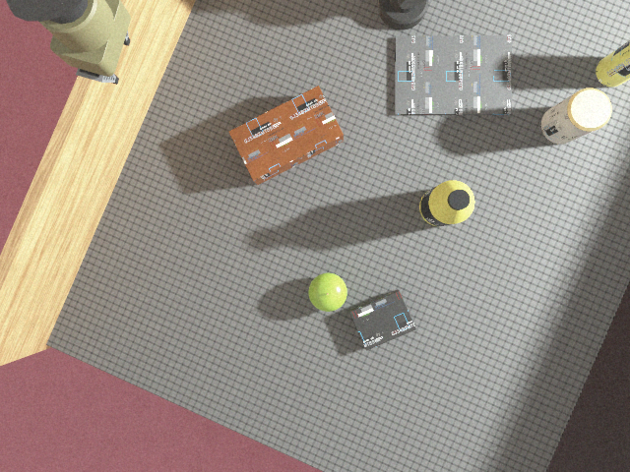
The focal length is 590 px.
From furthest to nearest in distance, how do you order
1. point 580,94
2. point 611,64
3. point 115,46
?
point 611,64 > point 580,94 > point 115,46

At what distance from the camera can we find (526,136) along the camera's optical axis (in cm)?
103.1

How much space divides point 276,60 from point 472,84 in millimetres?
341

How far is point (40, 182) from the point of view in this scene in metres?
0.81

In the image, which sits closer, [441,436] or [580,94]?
[580,94]

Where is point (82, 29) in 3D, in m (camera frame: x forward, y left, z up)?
(0.584, 0.231, 0.204)

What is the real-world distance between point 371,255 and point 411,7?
1.349 ft

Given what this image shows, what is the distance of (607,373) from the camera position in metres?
1.41

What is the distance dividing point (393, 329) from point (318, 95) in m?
0.41

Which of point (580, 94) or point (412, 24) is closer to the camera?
point (580, 94)

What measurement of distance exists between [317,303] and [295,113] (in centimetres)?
31.5

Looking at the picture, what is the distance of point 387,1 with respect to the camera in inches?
39.64

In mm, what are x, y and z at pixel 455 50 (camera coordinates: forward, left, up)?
(1028, -241, 319)

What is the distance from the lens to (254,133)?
3.211ft

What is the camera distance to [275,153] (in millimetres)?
977

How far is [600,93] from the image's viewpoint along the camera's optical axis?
0.91m

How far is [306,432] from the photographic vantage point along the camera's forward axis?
103.3 cm
